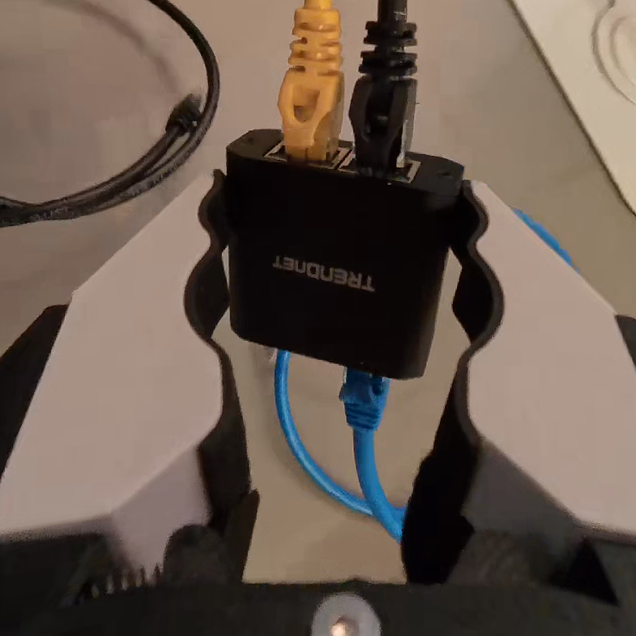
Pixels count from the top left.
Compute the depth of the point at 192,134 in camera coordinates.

27.7 centimeters

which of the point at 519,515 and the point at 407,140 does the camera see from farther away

the point at 407,140

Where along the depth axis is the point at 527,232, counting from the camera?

10.7 centimeters

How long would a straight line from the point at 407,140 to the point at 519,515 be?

7.6 centimeters

